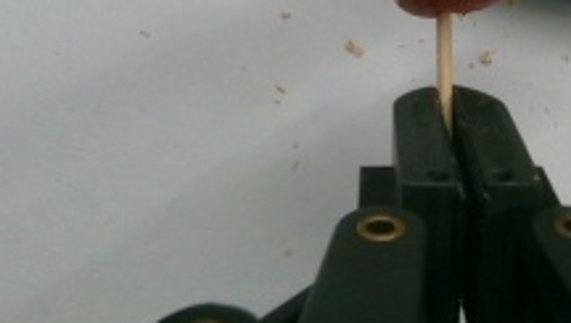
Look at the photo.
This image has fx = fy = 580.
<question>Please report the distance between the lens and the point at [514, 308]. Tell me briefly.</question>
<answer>The depth of the point at [514, 308] is 3.0 inches.</answer>
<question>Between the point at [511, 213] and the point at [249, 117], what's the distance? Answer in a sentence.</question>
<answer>The 3D distance between the point at [511, 213] and the point at [249, 117] comes to 3.3 inches.</answer>
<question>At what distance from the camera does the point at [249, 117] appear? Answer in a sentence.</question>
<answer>The camera sees the point at [249, 117] at a depth of 5.8 inches.</answer>
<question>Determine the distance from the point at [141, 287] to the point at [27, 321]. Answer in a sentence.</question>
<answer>A straight line from the point at [141, 287] to the point at [27, 321] would be 0.8 inches long.</answer>
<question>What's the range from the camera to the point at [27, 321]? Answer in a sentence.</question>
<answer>In camera coordinates, the point at [27, 321] has a depth of 4.8 inches.</answer>
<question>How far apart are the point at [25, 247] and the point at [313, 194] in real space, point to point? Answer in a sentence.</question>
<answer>The 3D distance between the point at [25, 247] and the point at [313, 194] comes to 2.4 inches.</answer>
